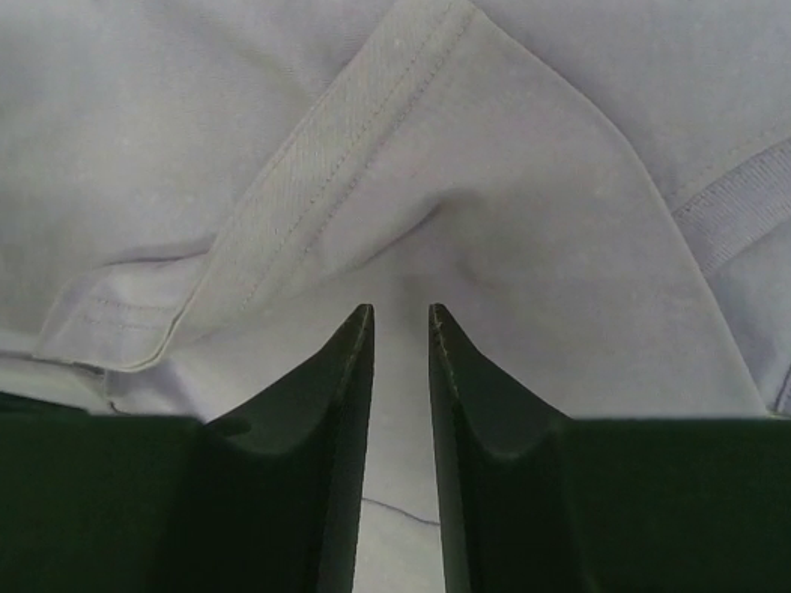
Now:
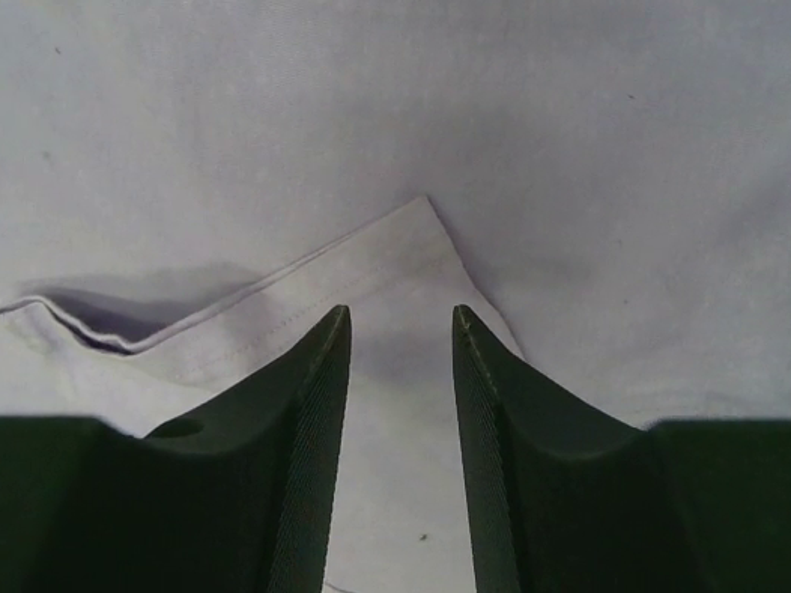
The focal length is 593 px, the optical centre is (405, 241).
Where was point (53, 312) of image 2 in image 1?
hidden
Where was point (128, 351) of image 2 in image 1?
hidden
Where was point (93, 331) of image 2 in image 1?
hidden
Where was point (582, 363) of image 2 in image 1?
hidden
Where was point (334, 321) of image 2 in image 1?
on the gripper
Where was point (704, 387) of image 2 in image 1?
out of view
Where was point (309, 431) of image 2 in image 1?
on the gripper
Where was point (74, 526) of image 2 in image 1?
on the gripper
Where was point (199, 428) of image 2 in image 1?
on the gripper
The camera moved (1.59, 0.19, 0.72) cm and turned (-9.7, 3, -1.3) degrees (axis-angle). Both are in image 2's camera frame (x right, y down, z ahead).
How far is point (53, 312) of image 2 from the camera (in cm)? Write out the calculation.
Same point in image 1: hidden, so can't triangulate
Estimated depth ≈ 22.7 cm
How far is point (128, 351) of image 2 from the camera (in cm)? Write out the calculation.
Same point in image 1: hidden, so can't triangulate
Estimated depth ≈ 22.4 cm
